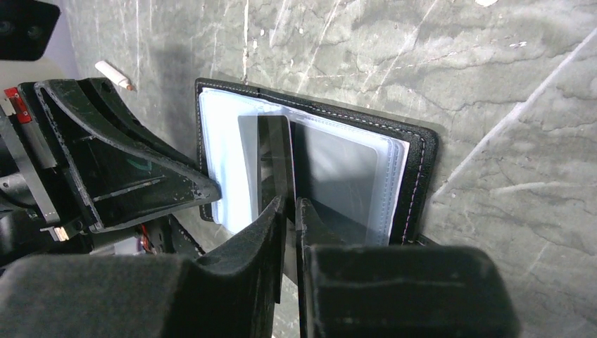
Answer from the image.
finger-to-card holder at <419, 139> gap (mm):
70
